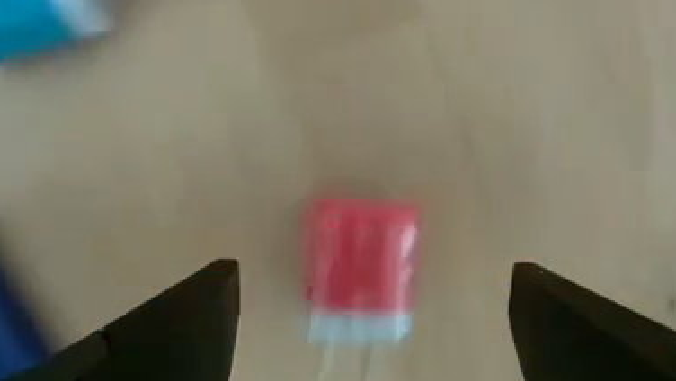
Q: what depth is the spot at 191,79 at
A: 6.5 inches
Q: How much distance separates the camera from the spot at 135,103?
A: 6.4 inches
Q: What distance is the spot at 639,223 from the camera at?
A: 7.5 inches
Q: Please identify which of the spot at 130,347 and the spot at 211,124 is nearest the camera.
A: the spot at 130,347
Q: Tell me the distance between the camera and the spot at 130,318.
A: 3.1 inches
